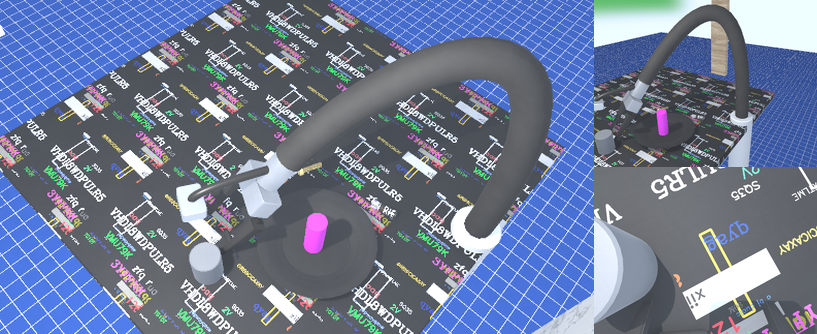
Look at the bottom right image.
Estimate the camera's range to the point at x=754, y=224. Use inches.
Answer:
5.3
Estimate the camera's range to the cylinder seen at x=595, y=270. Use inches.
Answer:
2.6
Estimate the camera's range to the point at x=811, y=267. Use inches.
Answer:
5.2
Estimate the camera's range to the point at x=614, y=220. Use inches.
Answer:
5.1
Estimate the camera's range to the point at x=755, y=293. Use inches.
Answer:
5.1
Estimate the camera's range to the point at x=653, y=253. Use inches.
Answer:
4.8
